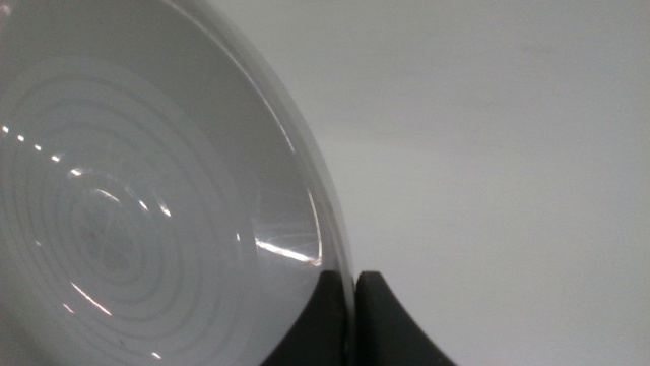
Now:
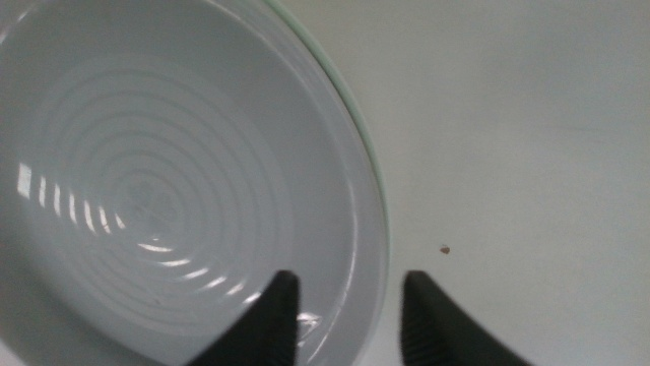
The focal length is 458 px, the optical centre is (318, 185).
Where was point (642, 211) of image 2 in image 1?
[366, 212]
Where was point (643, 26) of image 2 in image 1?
[338, 122]
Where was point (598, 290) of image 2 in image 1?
[360, 261]
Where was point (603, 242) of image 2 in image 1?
[354, 232]
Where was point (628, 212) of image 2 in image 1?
[360, 214]
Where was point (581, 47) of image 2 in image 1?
[315, 136]
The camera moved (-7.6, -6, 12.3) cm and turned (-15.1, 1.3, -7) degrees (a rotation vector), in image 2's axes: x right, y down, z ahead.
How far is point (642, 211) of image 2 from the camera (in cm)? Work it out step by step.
Same point in image 1: (366, 212)
Lens distortion: small
With the camera's turn undone = (366, 212) rotated by (15.1, -1.3, 7) degrees = (360, 95)
Disparity in x = 360 - 642 = -282 px
Pixels from centre = 360 - 318 = 42 px
Depth = (focal length * move right - pixels from centre * move ahead) / disparity = (458 * (-7.6) - 42 * 12.3) / (-282) = (-3480.8 - 516.6) / (-282) = -3997.4 / (-282) = 14.2 cm
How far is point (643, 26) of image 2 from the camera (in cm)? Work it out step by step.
Same point in image 1: (338, 122)
Lens distortion: small
With the camera's turn undone = (338, 122) rotated by (15.1, -1.3, 7) degrees = (345, -6)
Disparity in x = 345 - 643 = -298 px
Pixels from centre = 345 - 318 = 27 px
Depth = (focal length * move right - pixels from centre * move ahead) / disparity = (458 * (-7.6) - 27 * 12.3) / (-298) = (-3480.8 - 332.1) / (-298) = -3812.9 / (-298) = 12.8 cm
